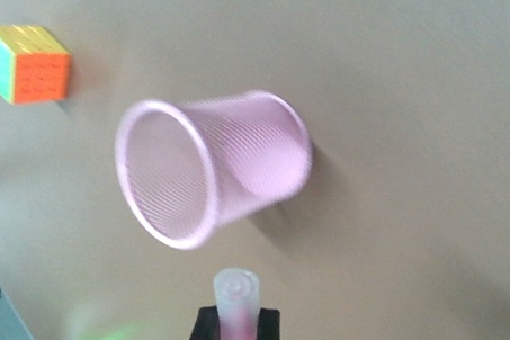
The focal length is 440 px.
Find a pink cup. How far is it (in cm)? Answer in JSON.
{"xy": [256, 134], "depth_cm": 27.9}
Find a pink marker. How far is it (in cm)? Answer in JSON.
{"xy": [235, 284], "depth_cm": 15.1}
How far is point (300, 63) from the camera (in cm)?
29.8
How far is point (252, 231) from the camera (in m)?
0.367
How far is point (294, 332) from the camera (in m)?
0.366
